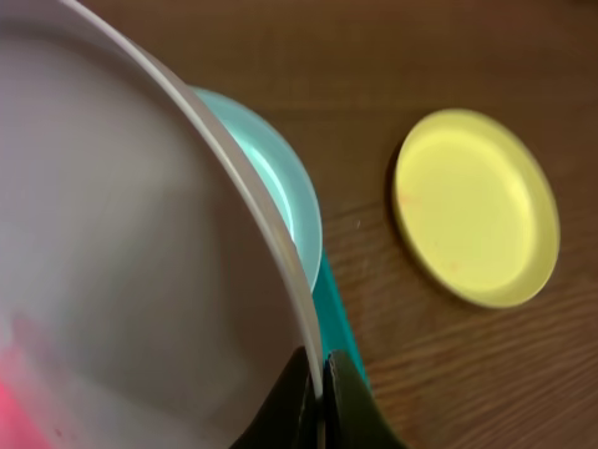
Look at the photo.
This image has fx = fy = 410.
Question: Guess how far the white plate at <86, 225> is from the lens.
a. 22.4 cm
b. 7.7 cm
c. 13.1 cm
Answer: c

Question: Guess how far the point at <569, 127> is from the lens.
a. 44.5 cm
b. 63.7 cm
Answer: a

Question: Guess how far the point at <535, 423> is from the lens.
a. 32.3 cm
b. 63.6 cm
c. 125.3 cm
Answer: a

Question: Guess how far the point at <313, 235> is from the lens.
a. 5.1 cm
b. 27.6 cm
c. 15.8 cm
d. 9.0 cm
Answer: b

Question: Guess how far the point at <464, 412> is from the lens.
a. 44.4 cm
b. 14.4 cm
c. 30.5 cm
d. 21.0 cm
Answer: c

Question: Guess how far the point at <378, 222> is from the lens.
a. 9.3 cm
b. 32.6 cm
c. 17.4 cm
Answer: b

